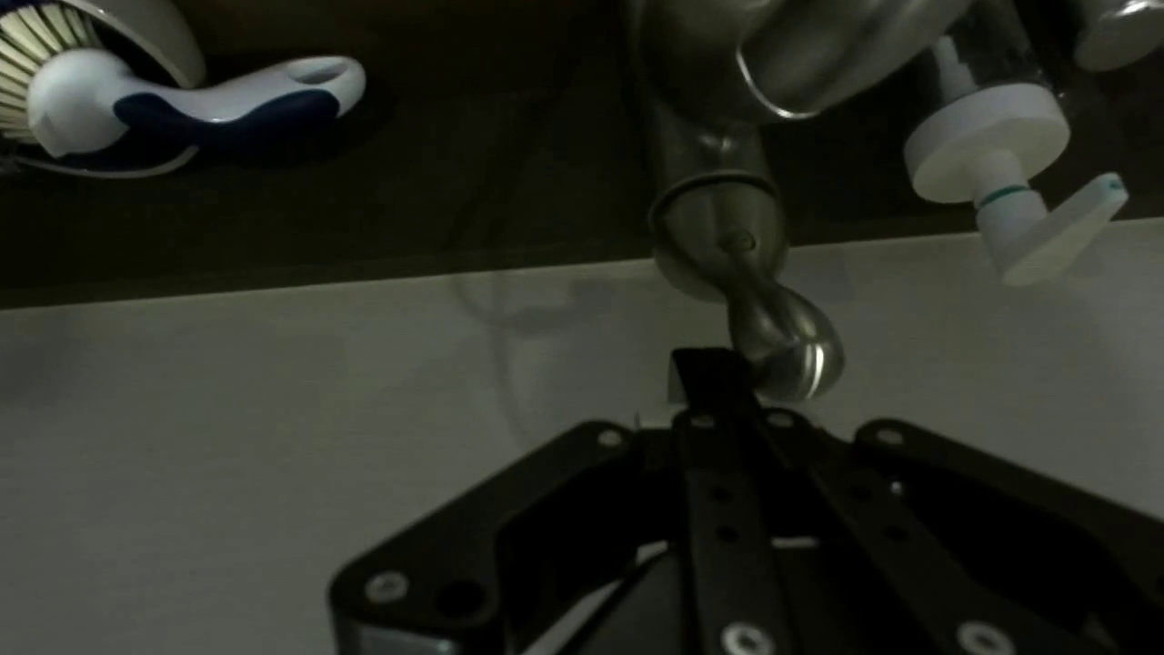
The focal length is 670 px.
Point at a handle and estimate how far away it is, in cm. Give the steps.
Position in the image: (293, 96)
Opposite edges: (231, 80), (238, 146)
Size in pixels = √((238 - 231)² + (146 - 80)²) = 66 px
Physical size ≈ 2.9 cm
Depth = focal length · physical size / size in pixels = 670 · 2.9 / 66 = 29.4 cm
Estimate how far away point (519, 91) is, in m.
0.370
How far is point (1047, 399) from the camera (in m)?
0.336
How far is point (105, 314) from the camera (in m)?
0.360
